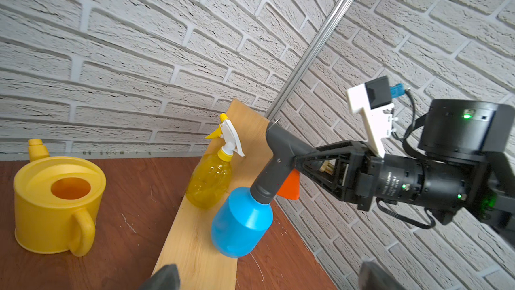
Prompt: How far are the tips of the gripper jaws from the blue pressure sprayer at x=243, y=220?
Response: The gap is 235 mm.

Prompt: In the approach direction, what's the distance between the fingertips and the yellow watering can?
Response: Looks like 179 mm.

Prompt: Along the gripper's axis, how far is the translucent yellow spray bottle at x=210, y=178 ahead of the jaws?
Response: About 299 mm, forward only.

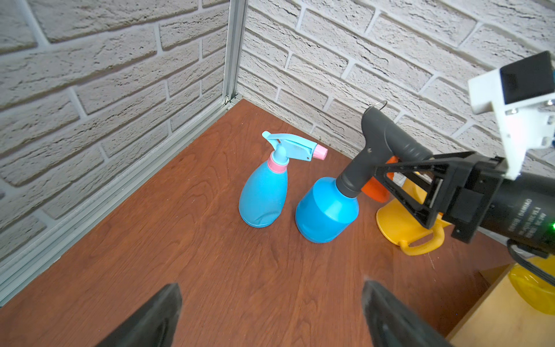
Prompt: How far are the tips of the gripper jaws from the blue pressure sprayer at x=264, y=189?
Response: The gap is 217 mm.

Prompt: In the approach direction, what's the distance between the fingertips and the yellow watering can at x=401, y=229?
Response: Looks like 266 mm.

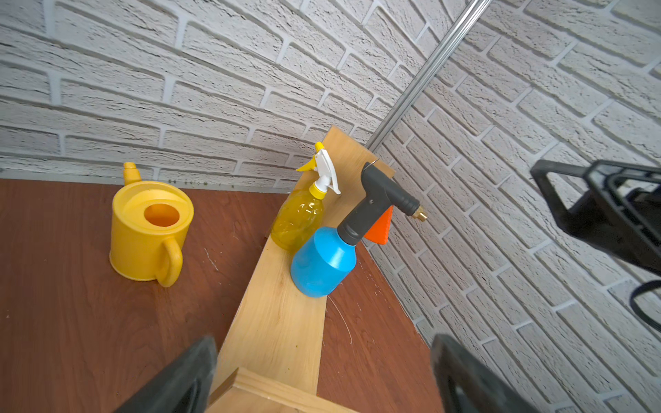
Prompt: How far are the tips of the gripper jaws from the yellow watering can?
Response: The gap is 347 mm.

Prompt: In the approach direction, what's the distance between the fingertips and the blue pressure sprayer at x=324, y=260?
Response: Looks like 245 mm.

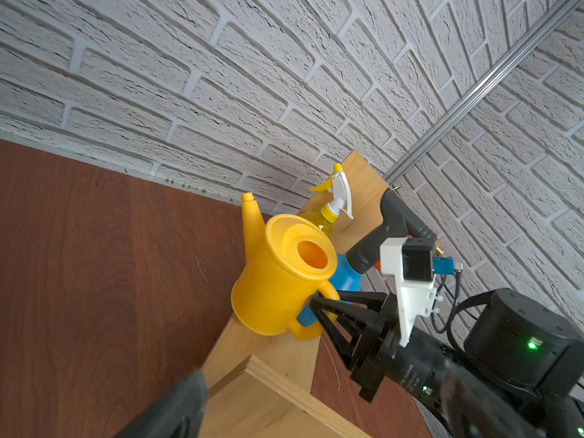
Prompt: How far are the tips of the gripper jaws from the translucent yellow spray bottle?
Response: The gap is 364 mm.

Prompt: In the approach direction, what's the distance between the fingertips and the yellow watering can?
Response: Looks like 163 mm.

